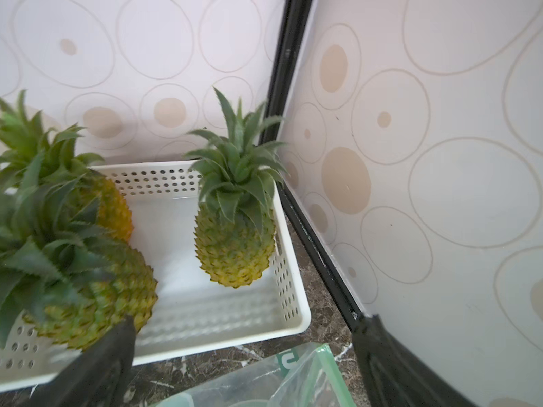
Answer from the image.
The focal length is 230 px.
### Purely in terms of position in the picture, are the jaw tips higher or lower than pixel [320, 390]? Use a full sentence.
The jaw tips are higher in the picture.

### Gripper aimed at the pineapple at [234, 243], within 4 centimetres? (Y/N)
N

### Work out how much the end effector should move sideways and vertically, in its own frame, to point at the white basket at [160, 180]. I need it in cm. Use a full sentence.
The sideways and vertical offset from the gripper's axis to the white basket at [160, 180] is 14.7 centimetres to the left and 5.5 centimetres down.

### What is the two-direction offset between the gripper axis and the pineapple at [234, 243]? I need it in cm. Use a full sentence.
Aligning the claw with the pineapple at [234, 243] in the gripper frame takes 1.2 centimetres to the left and 5.7 centimetres down.

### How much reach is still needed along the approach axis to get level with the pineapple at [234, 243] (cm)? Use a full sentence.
The approach depth from the fingertips to the pineapple at [234, 243] is about 13.7 centimetres.

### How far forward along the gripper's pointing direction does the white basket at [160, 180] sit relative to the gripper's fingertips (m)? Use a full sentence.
The gripper's remaining advance to be level with the white basket at [160, 180] is 0.299 metres.

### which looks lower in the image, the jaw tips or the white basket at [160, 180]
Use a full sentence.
In the image, the jaw tips appear lower than the white basket at [160, 180].

